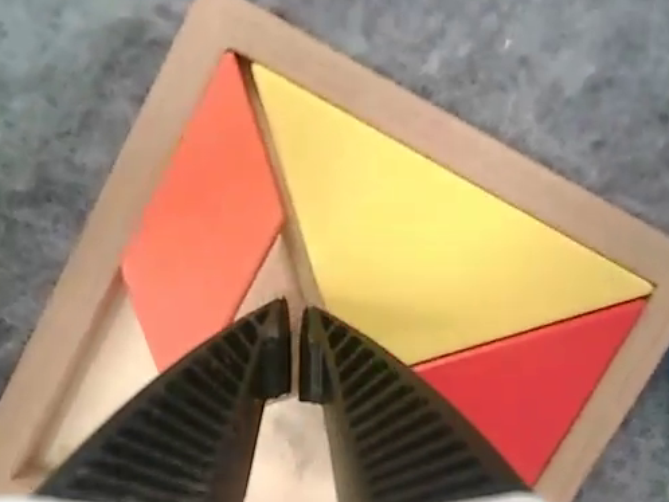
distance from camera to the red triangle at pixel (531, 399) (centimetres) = 13
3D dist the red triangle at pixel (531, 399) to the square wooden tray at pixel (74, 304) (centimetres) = 10
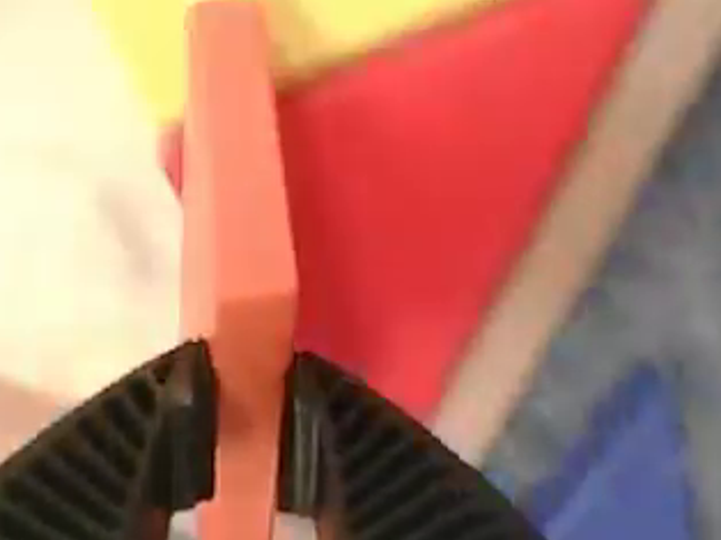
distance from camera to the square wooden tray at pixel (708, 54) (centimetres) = 13
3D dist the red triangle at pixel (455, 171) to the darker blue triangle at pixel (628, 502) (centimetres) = 6
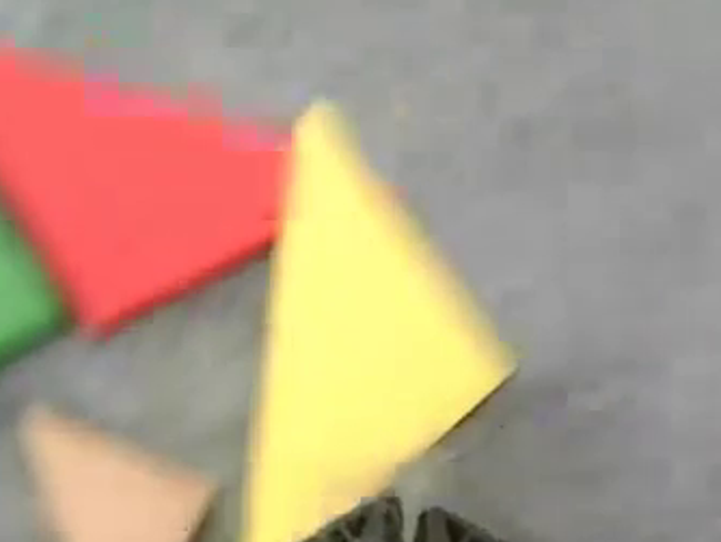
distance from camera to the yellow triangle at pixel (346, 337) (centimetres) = 19
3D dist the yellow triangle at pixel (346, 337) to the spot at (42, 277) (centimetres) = 5
